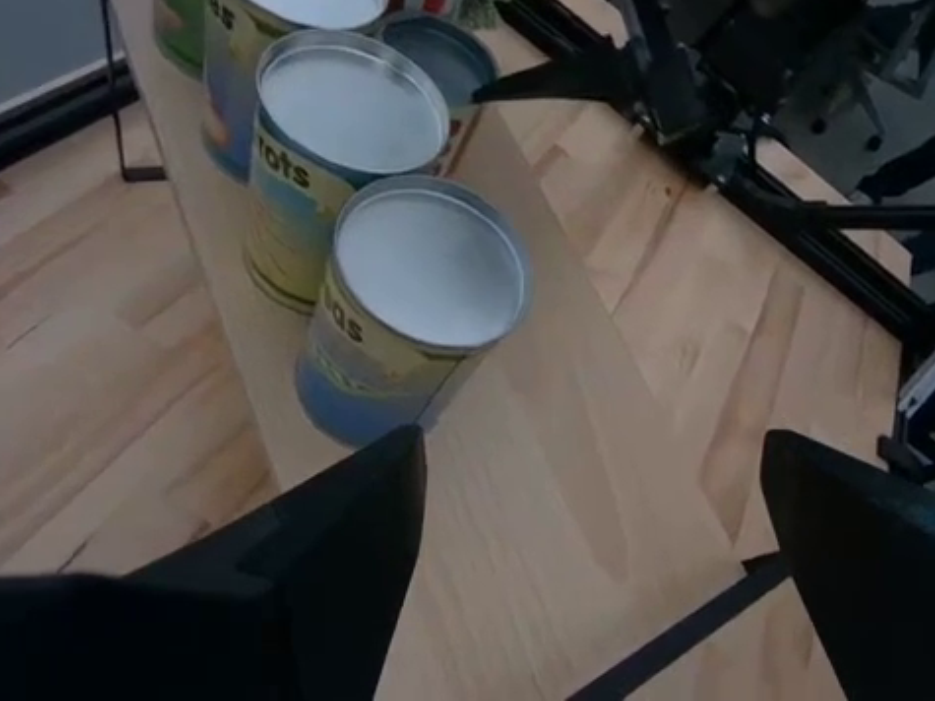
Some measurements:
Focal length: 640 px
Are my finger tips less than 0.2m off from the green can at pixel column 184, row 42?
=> No
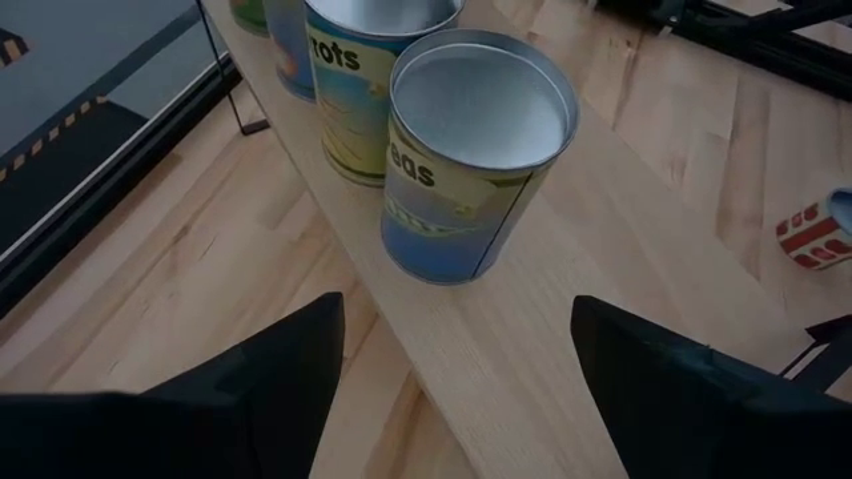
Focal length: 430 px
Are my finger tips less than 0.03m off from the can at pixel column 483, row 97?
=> No
